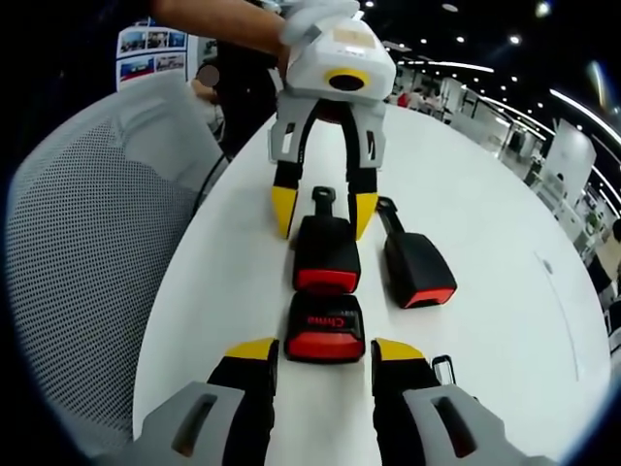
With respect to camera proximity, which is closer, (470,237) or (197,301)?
(197,301)

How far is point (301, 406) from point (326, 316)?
6.6 centimetres

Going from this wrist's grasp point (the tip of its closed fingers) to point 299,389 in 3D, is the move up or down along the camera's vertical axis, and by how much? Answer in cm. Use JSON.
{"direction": "down", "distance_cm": 3.7}

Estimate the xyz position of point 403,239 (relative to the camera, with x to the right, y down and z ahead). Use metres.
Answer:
(0.079, -0.001, 0.179)

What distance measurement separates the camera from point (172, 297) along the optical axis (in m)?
0.143

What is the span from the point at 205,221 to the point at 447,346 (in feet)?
0.904

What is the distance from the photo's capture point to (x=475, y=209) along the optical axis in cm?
29.3

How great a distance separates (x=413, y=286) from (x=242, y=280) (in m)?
0.139

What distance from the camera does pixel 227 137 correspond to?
47.58 inches

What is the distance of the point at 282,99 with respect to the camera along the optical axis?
0.464 feet

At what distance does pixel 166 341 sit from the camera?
115 mm

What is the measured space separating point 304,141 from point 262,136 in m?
0.313

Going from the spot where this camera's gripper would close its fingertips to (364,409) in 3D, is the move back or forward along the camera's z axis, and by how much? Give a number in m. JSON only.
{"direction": "back", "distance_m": 0.024}

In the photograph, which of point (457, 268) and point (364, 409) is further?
point (457, 268)

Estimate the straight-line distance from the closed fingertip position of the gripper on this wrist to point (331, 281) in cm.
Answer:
3.9

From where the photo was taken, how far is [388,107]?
3.369 feet

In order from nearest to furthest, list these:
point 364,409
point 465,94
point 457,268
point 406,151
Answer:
point 364,409 < point 457,268 < point 406,151 < point 465,94

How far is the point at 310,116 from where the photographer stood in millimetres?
154

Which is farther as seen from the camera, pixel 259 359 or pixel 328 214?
pixel 328 214

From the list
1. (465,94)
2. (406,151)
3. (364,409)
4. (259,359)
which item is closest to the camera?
(259,359)

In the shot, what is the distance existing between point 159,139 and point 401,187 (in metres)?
0.359

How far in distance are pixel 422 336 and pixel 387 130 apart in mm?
609

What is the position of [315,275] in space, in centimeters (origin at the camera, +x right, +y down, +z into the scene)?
(-0.1, 2.5, 14.5)

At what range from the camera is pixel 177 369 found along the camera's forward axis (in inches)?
4.04

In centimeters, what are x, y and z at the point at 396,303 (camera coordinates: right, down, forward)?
(6.7, 5.4, 16.1)

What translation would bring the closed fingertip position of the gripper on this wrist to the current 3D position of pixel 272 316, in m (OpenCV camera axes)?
(-0.038, -0.004, 0.021)

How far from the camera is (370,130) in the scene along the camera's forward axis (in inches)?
6.37
